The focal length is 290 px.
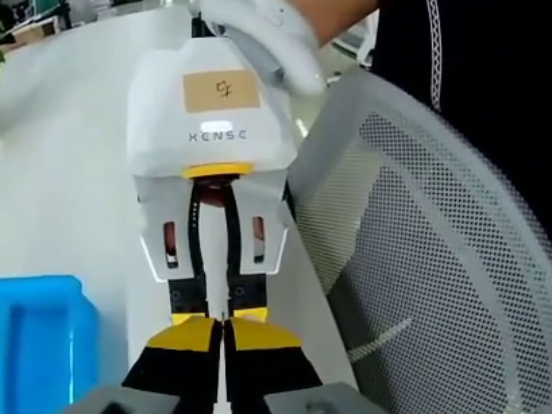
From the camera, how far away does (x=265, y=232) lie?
6.44 inches

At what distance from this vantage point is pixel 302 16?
8.8 cm

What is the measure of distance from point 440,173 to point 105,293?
12.43 inches

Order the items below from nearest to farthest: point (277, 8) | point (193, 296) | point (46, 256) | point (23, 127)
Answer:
point (277, 8) < point (193, 296) < point (46, 256) < point (23, 127)

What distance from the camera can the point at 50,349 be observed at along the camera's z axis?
0.562ft

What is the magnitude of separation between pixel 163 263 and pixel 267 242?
61 millimetres

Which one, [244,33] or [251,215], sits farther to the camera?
[251,215]

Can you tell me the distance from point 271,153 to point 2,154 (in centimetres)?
54.1

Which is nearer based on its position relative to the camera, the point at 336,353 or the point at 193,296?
the point at 193,296

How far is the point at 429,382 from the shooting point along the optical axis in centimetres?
17.5

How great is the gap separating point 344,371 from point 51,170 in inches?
17.37

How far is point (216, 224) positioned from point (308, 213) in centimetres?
10.9

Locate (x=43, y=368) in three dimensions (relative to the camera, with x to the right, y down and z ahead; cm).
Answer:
(-19.2, 15.1, 15.8)

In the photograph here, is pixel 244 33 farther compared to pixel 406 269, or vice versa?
pixel 406 269

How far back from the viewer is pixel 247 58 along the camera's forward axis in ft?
0.31

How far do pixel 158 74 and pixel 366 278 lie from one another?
0.25 metres

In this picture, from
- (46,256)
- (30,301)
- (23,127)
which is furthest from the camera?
(23,127)

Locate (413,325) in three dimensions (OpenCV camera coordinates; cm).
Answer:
(12.2, 10.0, 20.9)

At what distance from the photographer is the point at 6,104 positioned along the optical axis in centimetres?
44.9

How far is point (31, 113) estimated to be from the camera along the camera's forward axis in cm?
41.7

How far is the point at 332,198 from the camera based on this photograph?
1.029ft

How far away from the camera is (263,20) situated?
85 mm

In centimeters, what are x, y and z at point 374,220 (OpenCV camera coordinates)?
(9.8, 1.4, 27.0)
